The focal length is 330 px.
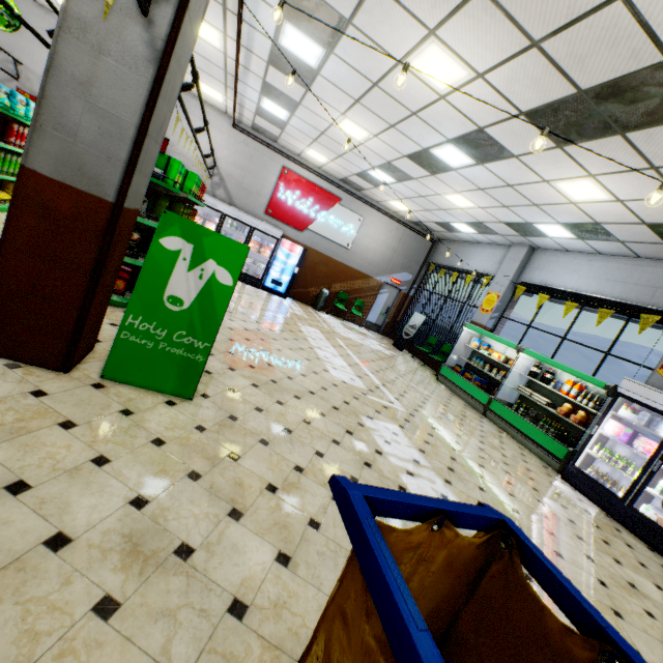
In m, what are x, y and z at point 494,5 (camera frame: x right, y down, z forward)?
(1.71, -3.42, 3.48)

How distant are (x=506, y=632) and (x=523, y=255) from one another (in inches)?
439

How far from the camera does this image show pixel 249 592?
187cm

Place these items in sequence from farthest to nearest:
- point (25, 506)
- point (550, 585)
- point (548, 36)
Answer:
point (548, 36) → point (25, 506) → point (550, 585)

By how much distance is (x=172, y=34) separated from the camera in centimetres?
247

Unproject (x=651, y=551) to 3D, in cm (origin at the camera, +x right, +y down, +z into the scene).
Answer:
(486, 335, 504)

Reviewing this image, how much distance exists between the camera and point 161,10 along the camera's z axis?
7.90ft

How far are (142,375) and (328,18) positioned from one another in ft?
17.9

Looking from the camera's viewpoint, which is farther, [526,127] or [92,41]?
[526,127]

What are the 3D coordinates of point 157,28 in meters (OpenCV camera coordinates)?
(-1.27, -2.22, 2.43)

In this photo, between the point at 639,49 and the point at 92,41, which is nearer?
the point at 92,41

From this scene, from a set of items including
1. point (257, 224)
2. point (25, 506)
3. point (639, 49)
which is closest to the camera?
point (25, 506)

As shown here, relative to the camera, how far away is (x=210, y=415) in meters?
3.33

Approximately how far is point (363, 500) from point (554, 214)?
877 cm

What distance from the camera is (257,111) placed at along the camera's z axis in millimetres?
9633

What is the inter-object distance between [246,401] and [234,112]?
9.53 m

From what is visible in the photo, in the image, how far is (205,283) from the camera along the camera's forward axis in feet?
10.9

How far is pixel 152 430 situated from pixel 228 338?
121 inches

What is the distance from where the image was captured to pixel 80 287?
2.79 meters

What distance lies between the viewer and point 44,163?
2.48 m

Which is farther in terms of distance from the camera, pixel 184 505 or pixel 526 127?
pixel 526 127

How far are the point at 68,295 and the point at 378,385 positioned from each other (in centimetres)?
557

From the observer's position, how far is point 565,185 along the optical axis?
6172mm
